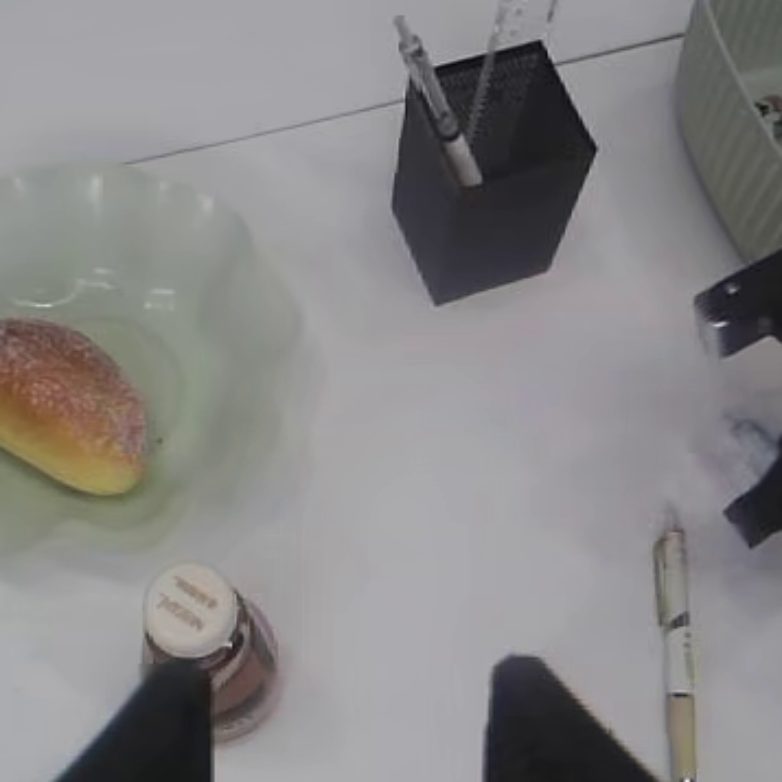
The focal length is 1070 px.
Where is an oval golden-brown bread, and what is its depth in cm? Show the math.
Location: (29, 384)
Endpoints: (16, 454), (91, 341)
Apparent size = √((91 − 16)² + (454 − 341)²) = 136 px
Real size ≈ 6.6 cm
Depth = focal length × real size / apparent size = 1070 × 6.6 / 136 = 51.9 cm
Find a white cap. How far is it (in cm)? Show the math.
Location: (189, 603)
Endpoints: (145, 611), (237, 611)
Apparent size = 237 − 145 = 92 px
Real size ≈ 3.1 cm
Depth = focal length × real size / apparent size = 1070 × 3.1 / 92 = 36.1 cm
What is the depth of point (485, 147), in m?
0.58
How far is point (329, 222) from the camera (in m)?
0.63
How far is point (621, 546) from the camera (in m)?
0.55
